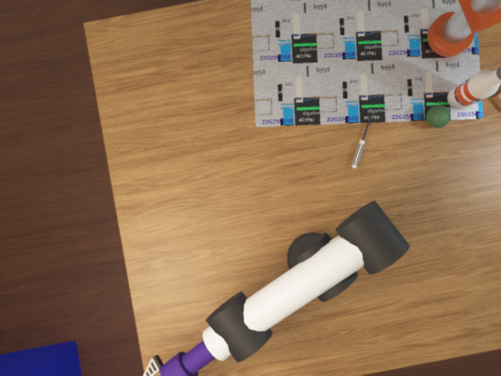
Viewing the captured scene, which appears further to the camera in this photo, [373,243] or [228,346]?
[228,346]

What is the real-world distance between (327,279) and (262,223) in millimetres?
309

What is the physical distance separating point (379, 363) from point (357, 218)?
487 mm

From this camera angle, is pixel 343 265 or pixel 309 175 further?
pixel 309 175

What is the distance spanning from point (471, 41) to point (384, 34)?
212 millimetres

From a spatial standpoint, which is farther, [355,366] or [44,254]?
[44,254]

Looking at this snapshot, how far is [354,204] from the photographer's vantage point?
1192 millimetres

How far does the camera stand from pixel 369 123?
119.3 cm

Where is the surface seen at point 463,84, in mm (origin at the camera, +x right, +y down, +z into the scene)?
(503, -244, 1118)

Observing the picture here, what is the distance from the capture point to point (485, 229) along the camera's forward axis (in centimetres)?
118.6

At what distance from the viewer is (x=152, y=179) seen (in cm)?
120.1

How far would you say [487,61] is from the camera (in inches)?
47.58

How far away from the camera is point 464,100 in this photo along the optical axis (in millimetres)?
1131

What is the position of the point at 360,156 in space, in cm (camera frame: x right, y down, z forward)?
(27.7, -8.0, 118.9)

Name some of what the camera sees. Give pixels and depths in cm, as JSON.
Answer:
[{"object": "ball", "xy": [438, 116], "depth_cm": 114.6}]

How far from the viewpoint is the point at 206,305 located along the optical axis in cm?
118.2

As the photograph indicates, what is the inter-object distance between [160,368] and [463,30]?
3.380ft

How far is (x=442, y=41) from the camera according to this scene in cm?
117.6
